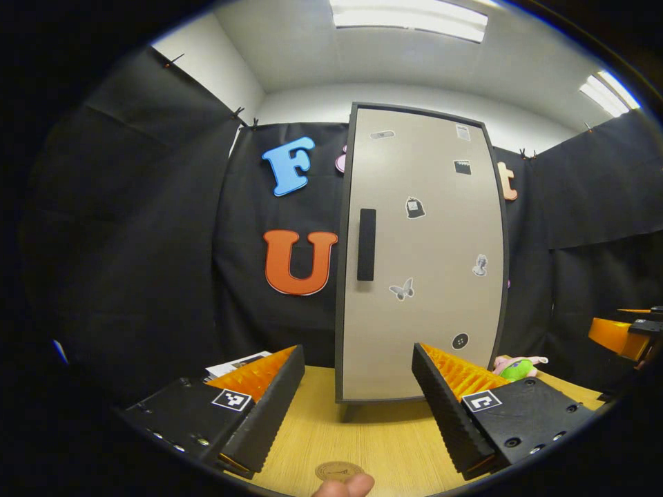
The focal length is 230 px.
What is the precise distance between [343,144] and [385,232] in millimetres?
784

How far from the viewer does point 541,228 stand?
0.748m

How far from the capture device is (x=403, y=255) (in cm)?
39.9

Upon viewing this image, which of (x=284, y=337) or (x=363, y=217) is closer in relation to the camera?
(x=363, y=217)

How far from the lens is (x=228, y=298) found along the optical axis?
88.5 cm

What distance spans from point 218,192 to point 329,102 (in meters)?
1.265

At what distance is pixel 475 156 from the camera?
1.344 feet

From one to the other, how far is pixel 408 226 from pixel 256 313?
725mm

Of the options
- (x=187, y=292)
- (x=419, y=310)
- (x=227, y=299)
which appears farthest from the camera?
(x=227, y=299)

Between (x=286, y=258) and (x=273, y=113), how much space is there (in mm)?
1483

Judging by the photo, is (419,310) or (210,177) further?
(210,177)

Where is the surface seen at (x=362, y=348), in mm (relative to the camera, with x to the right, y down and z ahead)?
(55, 221, 385)

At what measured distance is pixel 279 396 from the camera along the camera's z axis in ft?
0.311

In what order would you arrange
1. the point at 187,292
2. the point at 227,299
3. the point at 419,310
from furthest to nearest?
the point at 227,299, the point at 187,292, the point at 419,310

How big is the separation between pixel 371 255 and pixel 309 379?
0.595m

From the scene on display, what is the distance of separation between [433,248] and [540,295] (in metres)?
0.936

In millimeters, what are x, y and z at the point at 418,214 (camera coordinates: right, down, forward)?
(170, -78, 406)

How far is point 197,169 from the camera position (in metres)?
0.762

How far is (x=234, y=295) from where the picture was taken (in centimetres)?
86.4

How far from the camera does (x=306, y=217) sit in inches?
35.57

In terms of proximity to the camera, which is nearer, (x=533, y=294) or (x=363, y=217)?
(x=363, y=217)

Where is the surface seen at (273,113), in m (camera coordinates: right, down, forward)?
(-0.531, -1.258, 1.475)

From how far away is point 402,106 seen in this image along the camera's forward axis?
0.450 m
